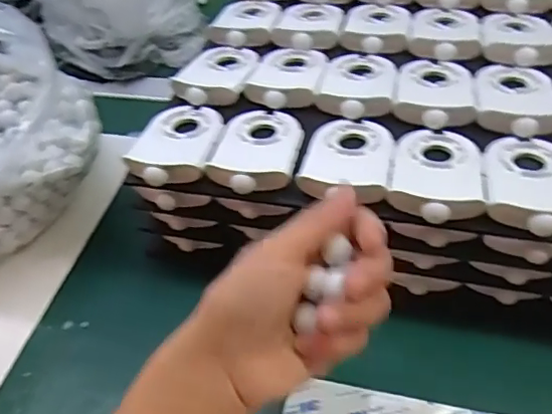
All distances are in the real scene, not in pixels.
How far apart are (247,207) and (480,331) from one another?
0.188 metres

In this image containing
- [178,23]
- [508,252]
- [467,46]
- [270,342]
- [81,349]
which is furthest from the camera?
[178,23]

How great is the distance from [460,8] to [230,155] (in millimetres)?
284

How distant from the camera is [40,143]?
0.444 m

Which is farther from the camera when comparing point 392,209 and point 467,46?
point 467,46

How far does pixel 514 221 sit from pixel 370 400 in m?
0.145

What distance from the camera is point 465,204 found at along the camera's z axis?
1.141 ft

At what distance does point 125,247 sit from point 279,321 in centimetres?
24.5

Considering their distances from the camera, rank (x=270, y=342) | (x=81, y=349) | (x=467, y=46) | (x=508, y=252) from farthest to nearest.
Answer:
(x=467, y=46)
(x=81, y=349)
(x=508, y=252)
(x=270, y=342)

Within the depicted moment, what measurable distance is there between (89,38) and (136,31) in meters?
0.055

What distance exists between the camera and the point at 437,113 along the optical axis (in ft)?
1.339

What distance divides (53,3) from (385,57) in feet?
1.242

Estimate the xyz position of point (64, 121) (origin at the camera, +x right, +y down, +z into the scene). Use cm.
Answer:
(-17.1, -7.0, 45.0)

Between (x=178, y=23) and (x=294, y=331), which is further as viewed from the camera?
(x=178, y=23)

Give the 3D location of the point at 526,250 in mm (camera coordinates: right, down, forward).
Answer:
(156, 27, 355)

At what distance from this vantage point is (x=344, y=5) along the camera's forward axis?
1.819ft

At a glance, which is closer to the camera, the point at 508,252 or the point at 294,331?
the point at 294,331

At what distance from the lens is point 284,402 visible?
1.207ft

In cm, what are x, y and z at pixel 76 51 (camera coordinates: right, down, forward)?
(-22.6, -17.6, 63.2)

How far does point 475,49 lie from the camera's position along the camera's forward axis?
1.550 feet

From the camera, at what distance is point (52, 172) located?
430 mm

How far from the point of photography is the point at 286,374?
0.278 meters

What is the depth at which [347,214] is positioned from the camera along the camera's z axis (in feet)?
0.972
